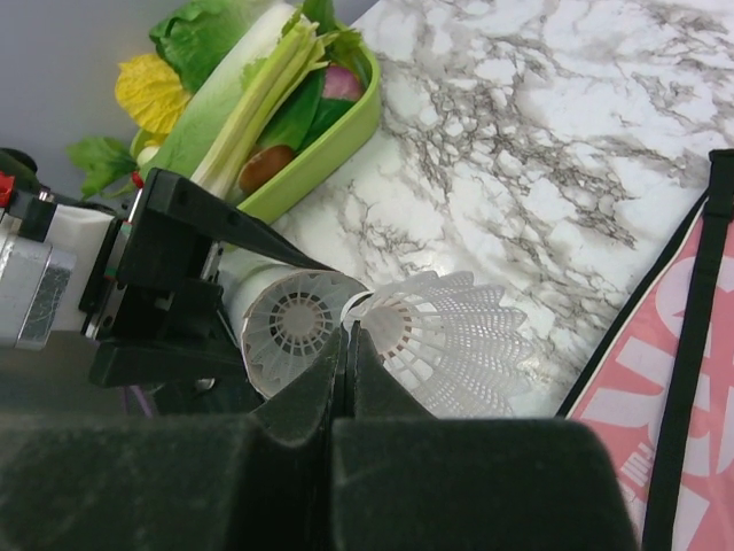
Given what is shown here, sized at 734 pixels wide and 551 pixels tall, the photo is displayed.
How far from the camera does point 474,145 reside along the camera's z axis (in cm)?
55.1

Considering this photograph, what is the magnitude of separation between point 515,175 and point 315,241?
0.26 metres

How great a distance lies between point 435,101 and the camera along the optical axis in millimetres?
599

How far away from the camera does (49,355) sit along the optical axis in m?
0.67

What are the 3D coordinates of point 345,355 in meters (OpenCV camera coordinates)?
(-0.006, 0.020, 0.117)

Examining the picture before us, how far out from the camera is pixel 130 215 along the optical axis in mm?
224

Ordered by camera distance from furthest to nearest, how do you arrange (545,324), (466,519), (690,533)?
(545,324)
(690,533)
(466,519)

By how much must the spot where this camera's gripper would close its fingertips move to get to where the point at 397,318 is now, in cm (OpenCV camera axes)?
(1.7, -0.3, 3.3)

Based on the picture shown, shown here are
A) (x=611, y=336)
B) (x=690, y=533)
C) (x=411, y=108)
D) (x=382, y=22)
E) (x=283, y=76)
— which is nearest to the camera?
(x=690, y=533)

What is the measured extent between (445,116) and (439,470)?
0.60 meters

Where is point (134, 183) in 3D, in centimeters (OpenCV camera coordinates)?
(-30.7, -12.3, 58.2)

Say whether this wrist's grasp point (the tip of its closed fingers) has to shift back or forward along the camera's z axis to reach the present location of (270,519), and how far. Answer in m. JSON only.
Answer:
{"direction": "back", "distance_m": 0.103}

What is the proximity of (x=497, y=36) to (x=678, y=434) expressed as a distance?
1.710 ft

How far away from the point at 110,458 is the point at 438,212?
52.0 centimetres

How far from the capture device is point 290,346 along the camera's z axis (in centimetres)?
20.7

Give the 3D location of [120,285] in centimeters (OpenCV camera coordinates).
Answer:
(-12.8, 0.4, 22.9)

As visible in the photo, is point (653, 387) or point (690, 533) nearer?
point (690, 533)

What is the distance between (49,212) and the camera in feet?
0.57

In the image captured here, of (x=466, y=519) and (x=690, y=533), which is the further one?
(x=690, y=533)

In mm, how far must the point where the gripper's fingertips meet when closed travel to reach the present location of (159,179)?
139

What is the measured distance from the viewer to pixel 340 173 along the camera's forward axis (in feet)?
2.00

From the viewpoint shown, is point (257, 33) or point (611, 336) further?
point (257, 33)

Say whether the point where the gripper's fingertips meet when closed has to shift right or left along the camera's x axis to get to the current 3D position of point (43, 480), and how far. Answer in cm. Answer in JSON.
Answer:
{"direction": "left", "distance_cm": 1.7}

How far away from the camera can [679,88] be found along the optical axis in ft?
1.59

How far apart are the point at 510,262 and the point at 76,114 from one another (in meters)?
0.61

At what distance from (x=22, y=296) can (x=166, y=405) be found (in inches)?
17.78

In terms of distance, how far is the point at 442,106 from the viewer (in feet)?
1.94
